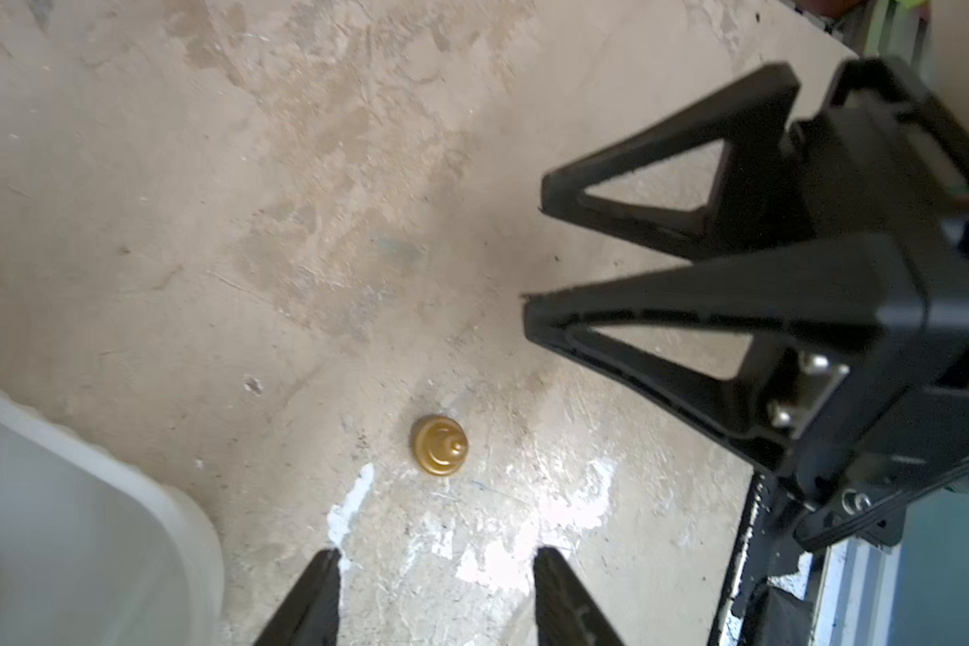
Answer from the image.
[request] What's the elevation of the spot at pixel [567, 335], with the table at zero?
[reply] 11.0 cm
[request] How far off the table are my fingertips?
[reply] 12.6 cm
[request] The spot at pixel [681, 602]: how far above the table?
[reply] 0.0 cm
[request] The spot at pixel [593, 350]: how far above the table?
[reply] 11.0 cm
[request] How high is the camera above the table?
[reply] 23.0 cm
